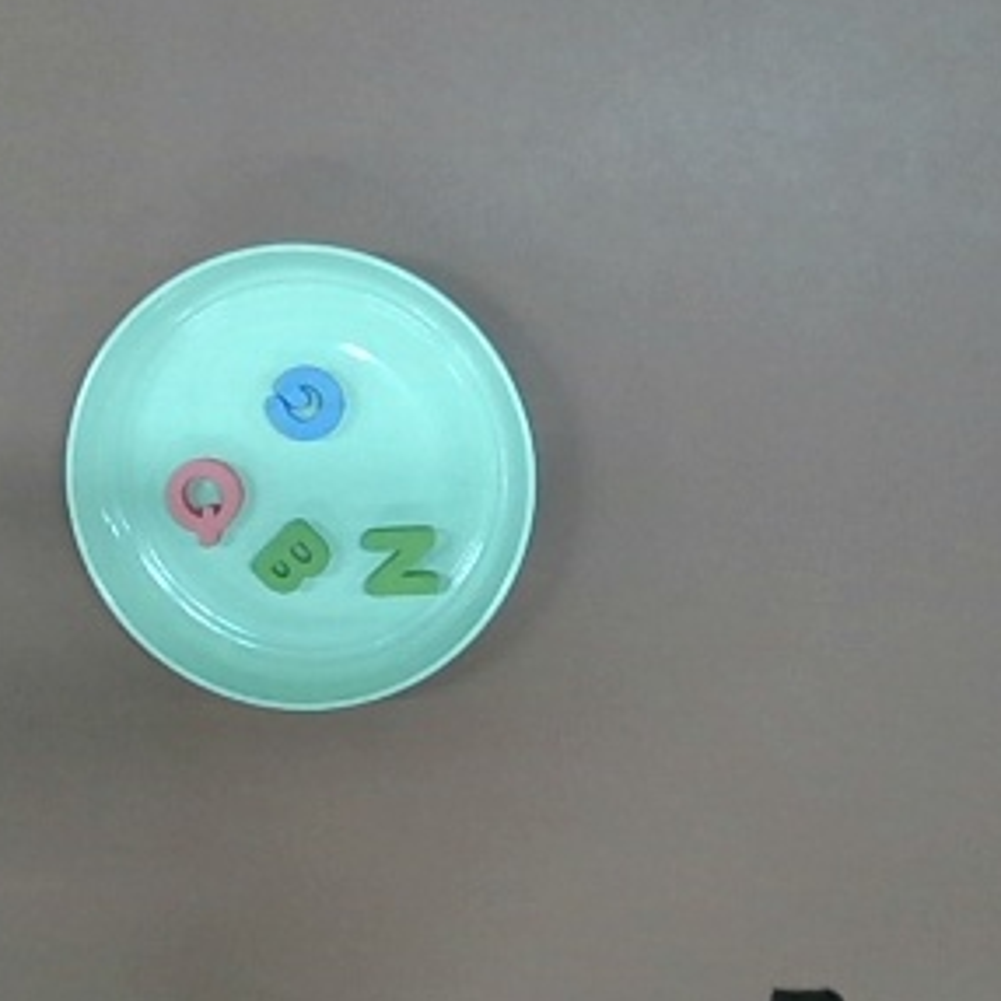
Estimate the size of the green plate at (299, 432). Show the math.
Physical size: about 19.7 cm
Edge pixels: (68, 477), (533, 477)
Size in the image = 533 - 68 = 465 px
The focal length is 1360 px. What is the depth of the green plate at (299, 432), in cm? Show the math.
Depth = focal length * physical size / size in the image = 1360 * 19.7 / 465 = 57.6 cm
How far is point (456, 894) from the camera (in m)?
0.627
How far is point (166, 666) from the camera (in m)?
0.612
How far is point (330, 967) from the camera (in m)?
0.636
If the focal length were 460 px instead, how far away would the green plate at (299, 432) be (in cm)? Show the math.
Depth = focal length * physical size / size in the image = 460 * 19.7 / 465 = 19.5 cm
